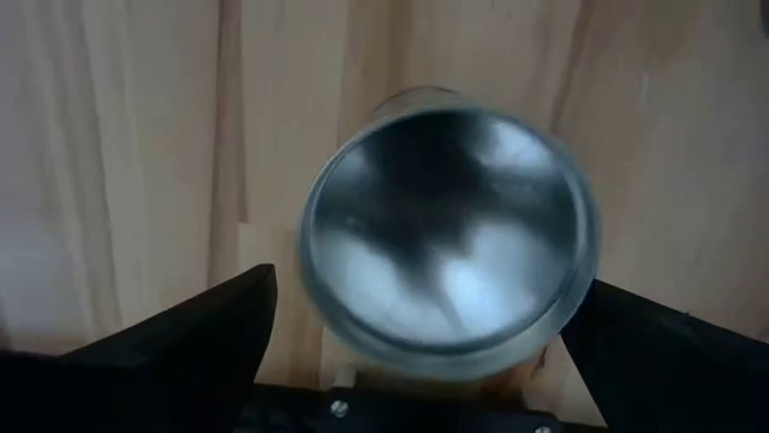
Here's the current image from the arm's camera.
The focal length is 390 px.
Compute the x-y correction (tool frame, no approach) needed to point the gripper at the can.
Right 0.003 meters, up 0.023 meters.
